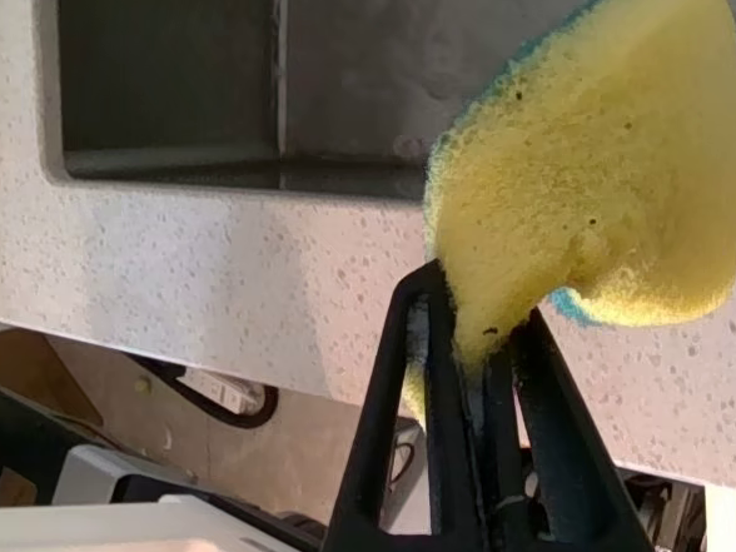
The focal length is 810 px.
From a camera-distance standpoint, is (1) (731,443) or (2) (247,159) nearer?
(1) (731,443)

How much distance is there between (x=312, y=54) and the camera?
2.164 feet

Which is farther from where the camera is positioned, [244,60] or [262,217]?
[244,60]

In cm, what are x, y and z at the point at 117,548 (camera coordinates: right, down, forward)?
(-12.3, 13.4, 39.1)

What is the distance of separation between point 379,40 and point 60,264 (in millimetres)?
286

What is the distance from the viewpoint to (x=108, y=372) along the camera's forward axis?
1.88m

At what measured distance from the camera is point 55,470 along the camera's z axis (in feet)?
1.84

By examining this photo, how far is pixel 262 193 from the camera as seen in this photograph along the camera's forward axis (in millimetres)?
425

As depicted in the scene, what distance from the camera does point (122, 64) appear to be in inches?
22.46

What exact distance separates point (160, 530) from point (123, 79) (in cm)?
31.3

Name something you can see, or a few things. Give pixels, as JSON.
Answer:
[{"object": "sponge", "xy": [602, 157]}]

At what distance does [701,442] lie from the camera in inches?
12.13

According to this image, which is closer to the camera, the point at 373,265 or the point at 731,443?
the point at 731,443

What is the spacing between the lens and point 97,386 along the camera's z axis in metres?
1.91

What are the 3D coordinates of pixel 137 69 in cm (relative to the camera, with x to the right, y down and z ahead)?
(-16.2, -14.5, 58.2)

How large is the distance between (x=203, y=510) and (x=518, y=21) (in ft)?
1.25

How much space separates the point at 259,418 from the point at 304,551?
3.856 ft

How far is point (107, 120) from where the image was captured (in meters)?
0.56
